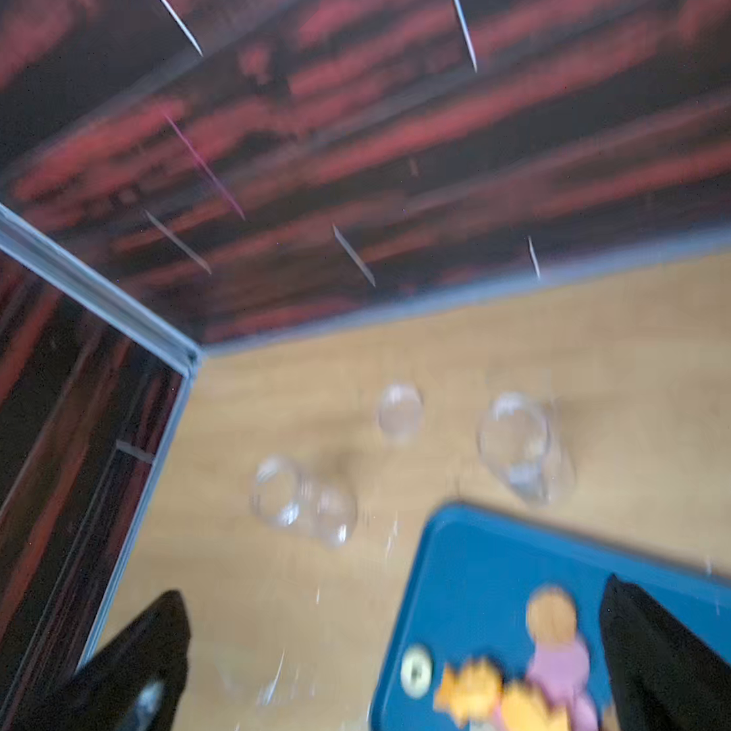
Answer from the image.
1. Which way is the blue tray at (485, 558) from the gripper, left or right? Use a full sentence.
The side of the gripper that the blue tray at (485, 558) is on is the right.
2. Suppose you drive the end effector forward by 0.46 metres. Would you still come up short of the blue tray at (485, 558)?
no
